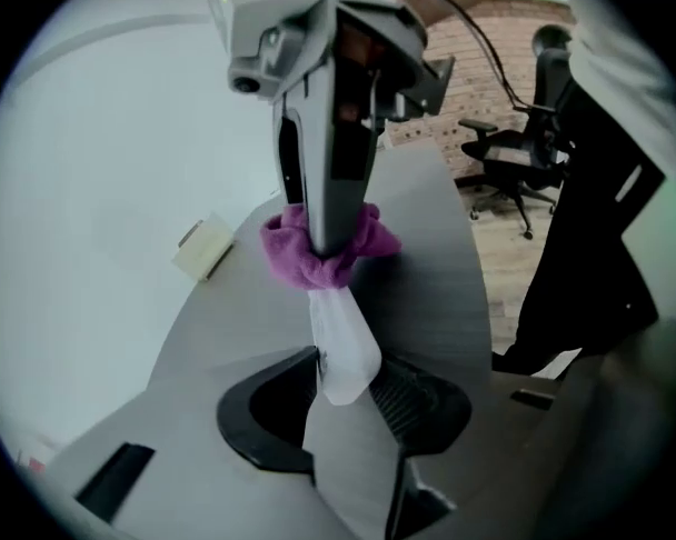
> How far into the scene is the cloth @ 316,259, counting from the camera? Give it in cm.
About 11.0 cm
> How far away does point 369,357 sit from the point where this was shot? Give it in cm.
About 8.2 cm
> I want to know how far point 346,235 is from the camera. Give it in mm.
About 104 mm
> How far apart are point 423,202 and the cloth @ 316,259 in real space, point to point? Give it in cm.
About 18.2 cm
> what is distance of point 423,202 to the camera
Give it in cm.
About 20.4 cm
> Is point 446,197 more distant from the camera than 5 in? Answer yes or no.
Yes
